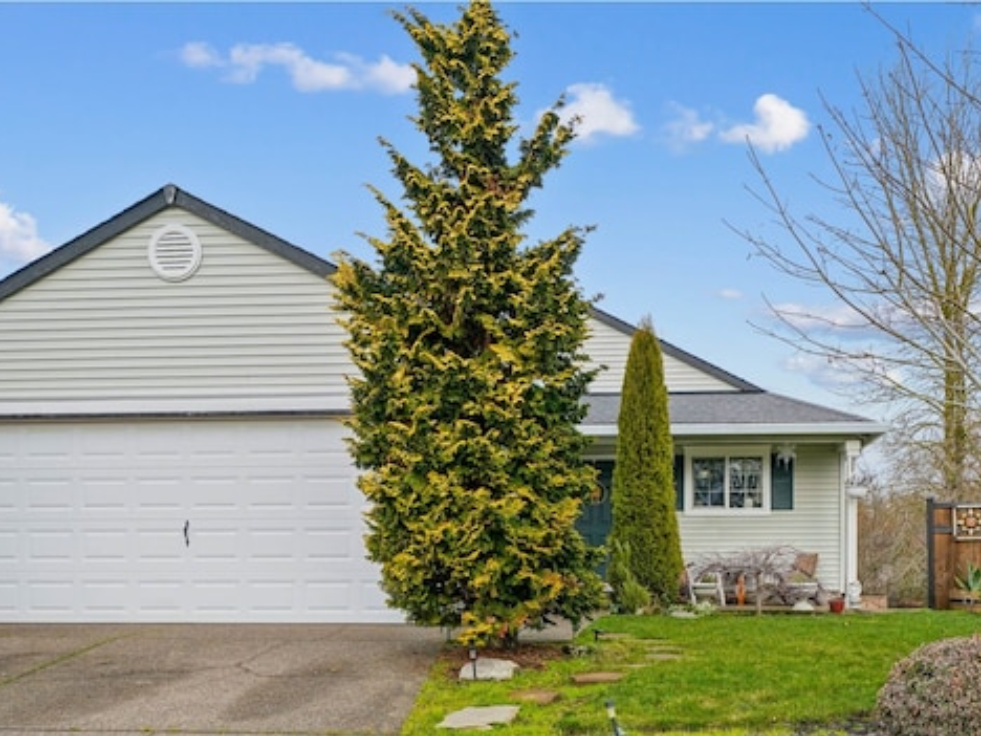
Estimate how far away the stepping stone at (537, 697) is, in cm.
574.2
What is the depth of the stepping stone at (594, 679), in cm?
618.4
